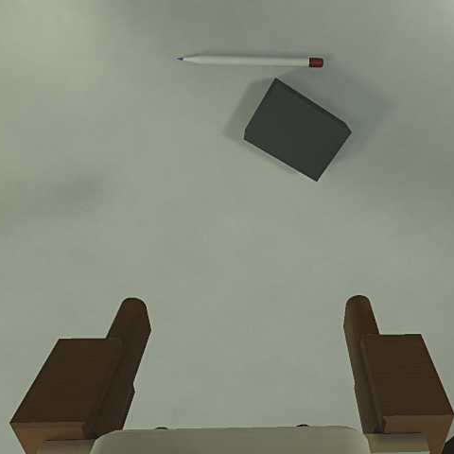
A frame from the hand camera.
tool tip to point (x=84, y=29), in tool frame
Options: 12.9 cm left, 7.8 cm up and 22.5 cm forward | 12.9 cm right, 7.8 cm down and 22.5 cm forward | 12.9 cm left, 7.8 cm down and 22.5 cm forward | 12.9 cm right, 7.8 cm up and 22.5 cm forward
Answer:
12.9 cm left, 7.8 cm up and 22.5 cm forward
For alignment with the block, what lateral step should the arm take?
Options: 2.9 cm right | 2.9 cm left
Answer:
2.9 cm right
Distance from the jaw tips to the block along the approach axis?
Options: 29.0 cm | 42.7 cm | 19.7 cm
Answer:
19.7 cm
How deep is the pen relative to the fingertips, in the gripper's pointing direction?
Options: 15.5 cm | 22.0 cm | 31.3 cm | 44.5 cm
Answer:
22.0 cm
How far should you strafe to line up with point (x=94, y=119)?
Options: 13.7 cm left | 13.7 cm right
Answer:
13.7 cm left
If the end effector travels 40 cm straight along where it's pointed, does it stop short of point (x=94, y=119)?
Options: No | Yes
Answer:
No
Compute the lateral displacement of point (x=423, y=118) from the center of the fingertips.
Options: 13.9 cm left | 13.9 cm right
Answer:
13.9 cm right
What's the approach-axis offset to point (x=423, y=118) from the fingertips?
Options: 22.9 cm | 6.3 cm | 12.0 cm
Answer:
22.9 cm
